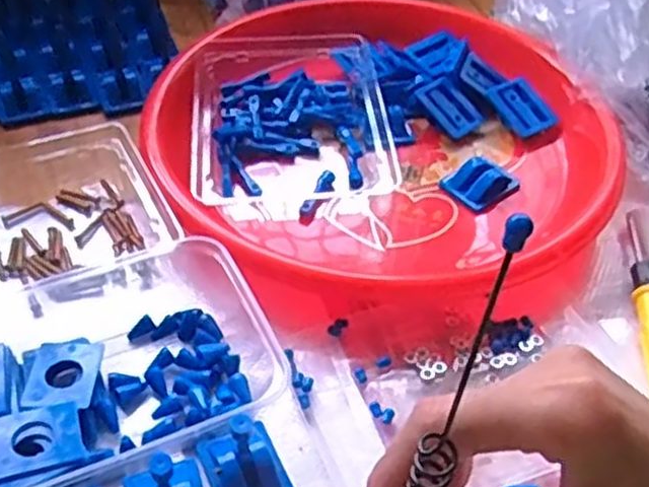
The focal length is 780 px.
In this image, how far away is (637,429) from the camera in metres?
0.228

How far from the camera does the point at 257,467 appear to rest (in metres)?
0.351

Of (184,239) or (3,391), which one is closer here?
(3,391)

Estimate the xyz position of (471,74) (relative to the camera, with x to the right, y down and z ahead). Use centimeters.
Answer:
(10.6, -12.2, 56.8)

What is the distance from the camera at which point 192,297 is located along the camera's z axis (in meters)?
0.438

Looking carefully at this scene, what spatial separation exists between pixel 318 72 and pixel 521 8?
6.20 inches

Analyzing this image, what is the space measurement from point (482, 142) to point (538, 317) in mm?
168

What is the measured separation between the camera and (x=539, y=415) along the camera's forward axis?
230 mm

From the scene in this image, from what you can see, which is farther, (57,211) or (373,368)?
(57,211)

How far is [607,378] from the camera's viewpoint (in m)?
0.239

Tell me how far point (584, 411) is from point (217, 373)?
20.9 centimetres

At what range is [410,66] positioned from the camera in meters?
0.576

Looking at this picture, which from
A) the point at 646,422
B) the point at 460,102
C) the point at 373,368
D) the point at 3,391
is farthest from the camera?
the point at 460,102

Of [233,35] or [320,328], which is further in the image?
[233,35]

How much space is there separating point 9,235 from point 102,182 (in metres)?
0.067

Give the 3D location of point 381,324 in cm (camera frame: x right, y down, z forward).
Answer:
(3.1, 4.4, 42.9)

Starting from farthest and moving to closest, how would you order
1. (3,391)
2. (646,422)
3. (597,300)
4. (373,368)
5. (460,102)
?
(460,102), (597,300), (373,368), (3,391), (646,422)

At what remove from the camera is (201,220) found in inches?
17.07

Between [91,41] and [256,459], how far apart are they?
0.379 m

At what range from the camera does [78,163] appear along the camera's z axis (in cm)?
50.6

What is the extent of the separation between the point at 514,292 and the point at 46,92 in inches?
14.10

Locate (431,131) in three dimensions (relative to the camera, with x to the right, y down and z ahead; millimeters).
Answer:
(74, -78, 543)

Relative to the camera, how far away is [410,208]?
1.623 feet
